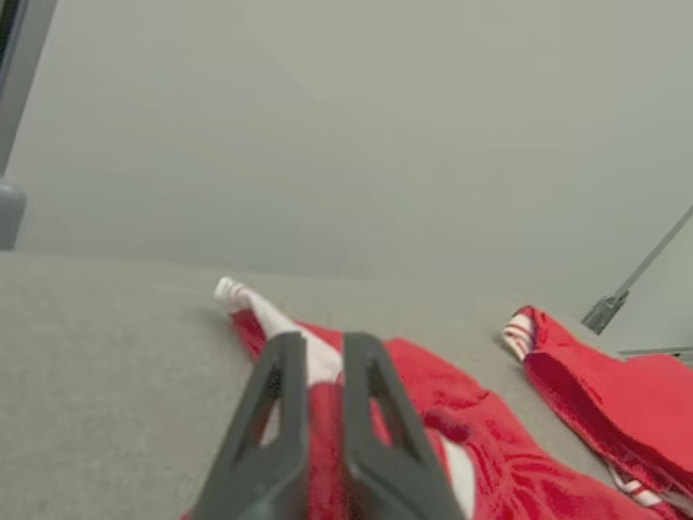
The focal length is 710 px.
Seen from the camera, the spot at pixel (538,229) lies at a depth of 103 cm.
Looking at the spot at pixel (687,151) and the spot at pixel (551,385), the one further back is the spot at pixel (687,151).
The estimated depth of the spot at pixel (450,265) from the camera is 99 cm.
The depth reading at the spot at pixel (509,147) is 89 cm.
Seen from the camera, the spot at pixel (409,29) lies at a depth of 71 cm.
